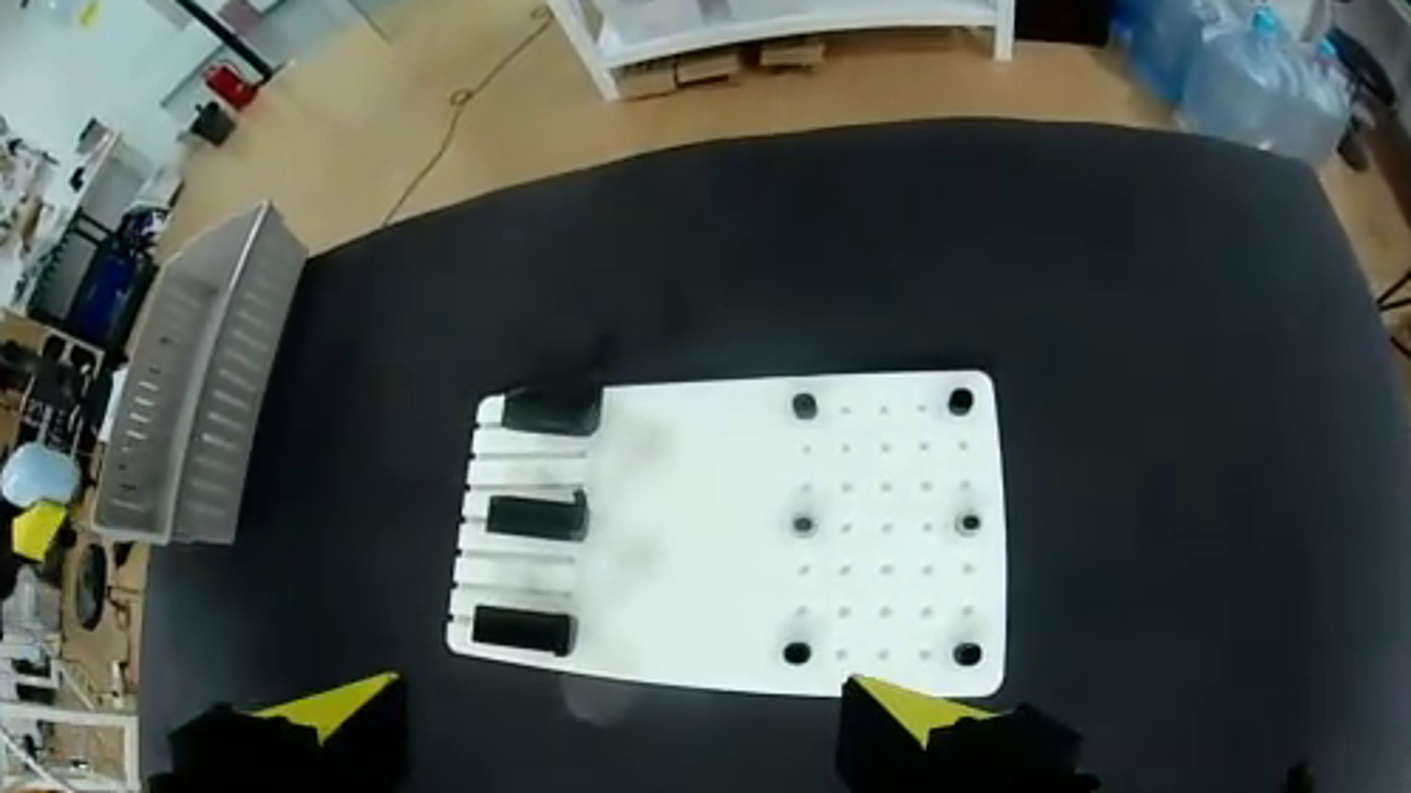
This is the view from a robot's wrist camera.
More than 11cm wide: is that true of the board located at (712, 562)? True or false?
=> true
